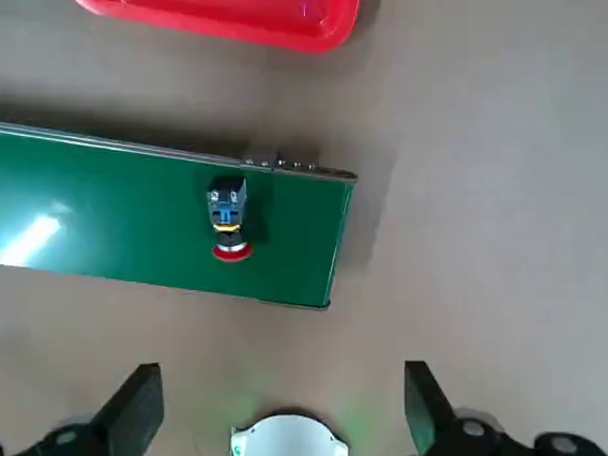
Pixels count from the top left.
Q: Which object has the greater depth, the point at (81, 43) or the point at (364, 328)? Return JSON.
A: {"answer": "point at (364, 328)"}
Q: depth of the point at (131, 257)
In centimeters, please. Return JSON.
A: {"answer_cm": 44.3}
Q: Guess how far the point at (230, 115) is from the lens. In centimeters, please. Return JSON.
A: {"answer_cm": 43.9}
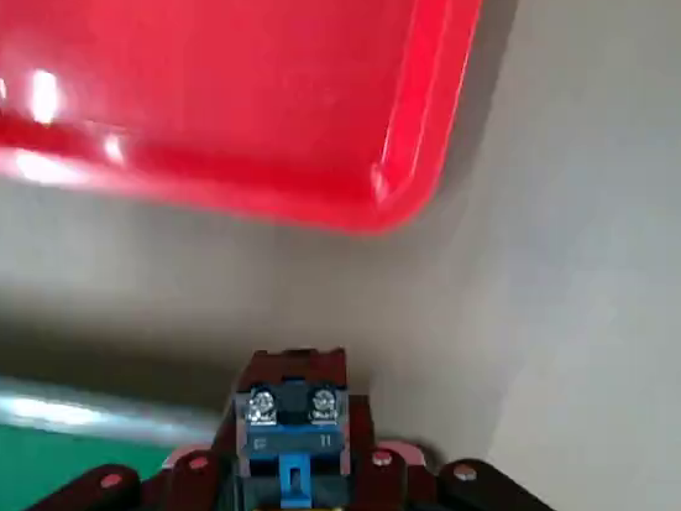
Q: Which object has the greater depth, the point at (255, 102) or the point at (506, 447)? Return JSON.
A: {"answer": "point at (506, 447)"}
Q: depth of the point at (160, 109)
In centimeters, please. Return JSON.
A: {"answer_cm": 24.3}
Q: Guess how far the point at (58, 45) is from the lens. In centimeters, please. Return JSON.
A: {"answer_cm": 23.4}
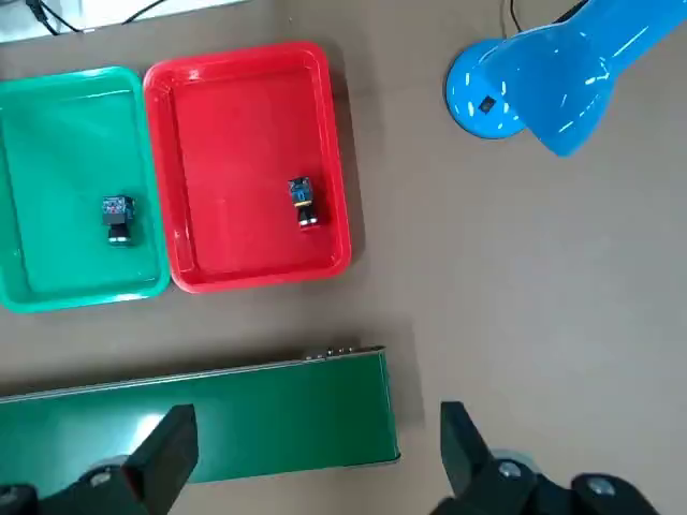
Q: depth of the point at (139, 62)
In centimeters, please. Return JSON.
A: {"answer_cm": 61.0}
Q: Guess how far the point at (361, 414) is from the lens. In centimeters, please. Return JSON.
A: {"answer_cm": 56.5}
